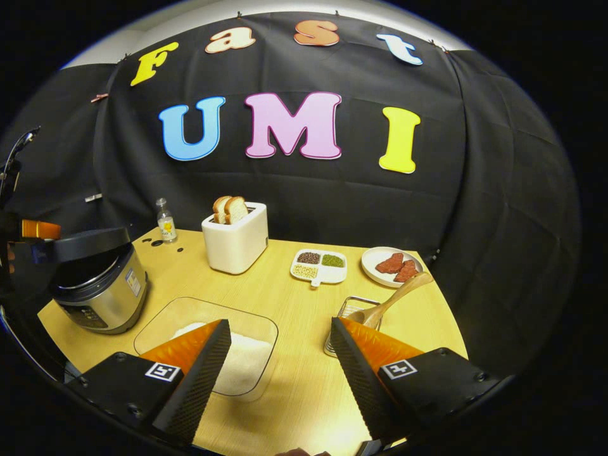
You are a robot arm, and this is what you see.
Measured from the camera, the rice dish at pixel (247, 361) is ten inches away.
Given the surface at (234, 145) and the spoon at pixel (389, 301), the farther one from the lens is the surface at (234, 145).
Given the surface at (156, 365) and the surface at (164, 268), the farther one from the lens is the surface at (164, 268).
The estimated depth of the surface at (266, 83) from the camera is twenty-three inches.
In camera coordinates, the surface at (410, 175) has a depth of twenty-eight inches.
